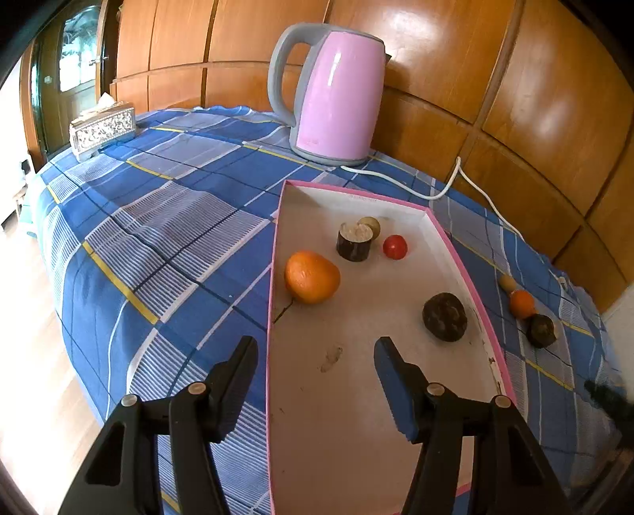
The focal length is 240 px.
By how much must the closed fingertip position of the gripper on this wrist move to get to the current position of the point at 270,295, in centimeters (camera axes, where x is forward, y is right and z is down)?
(1.8, -2.8, -2.2)

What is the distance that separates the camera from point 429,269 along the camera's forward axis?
0.240m

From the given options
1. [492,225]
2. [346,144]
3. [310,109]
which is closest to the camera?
[310,109]

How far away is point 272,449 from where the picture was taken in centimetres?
11.1

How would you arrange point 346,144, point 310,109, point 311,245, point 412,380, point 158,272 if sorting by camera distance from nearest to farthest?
point 412,380 → point 158,272 → point 311,245 → point 310,109 → point 346,144

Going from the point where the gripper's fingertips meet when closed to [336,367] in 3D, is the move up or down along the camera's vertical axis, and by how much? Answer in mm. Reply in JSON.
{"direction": "down", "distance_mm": 27}

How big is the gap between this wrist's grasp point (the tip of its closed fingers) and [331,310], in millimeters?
56

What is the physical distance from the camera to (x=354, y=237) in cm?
21.3

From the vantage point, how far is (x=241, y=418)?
12.7cm

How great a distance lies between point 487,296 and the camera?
9.85 inches

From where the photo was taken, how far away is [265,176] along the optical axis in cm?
30.9

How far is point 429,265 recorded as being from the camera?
24.4 centimetres

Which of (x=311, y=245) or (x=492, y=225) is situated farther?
(x=492, y=225)

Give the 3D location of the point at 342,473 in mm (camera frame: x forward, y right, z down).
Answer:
(107, 16, 117)

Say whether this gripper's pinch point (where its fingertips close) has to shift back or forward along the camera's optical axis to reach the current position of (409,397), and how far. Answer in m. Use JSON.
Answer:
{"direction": "back", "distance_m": 0.061}

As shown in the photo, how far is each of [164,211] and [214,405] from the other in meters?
0.238

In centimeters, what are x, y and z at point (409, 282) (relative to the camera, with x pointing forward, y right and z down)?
(22.1, 9.0, 0.8)

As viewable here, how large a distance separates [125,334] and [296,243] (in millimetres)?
168

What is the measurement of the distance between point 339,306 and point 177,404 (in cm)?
14.2

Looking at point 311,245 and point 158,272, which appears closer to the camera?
point 158,272

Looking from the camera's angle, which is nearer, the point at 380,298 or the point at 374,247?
the point at 380,298

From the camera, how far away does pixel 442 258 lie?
0.243 m

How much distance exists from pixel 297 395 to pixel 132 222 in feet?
0.785

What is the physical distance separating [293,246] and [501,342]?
250 millimetres

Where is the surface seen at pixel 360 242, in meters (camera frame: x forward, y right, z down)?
(0.209, 0.040, -0.028)

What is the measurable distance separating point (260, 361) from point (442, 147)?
20.52 inches

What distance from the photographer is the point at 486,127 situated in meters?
0.336
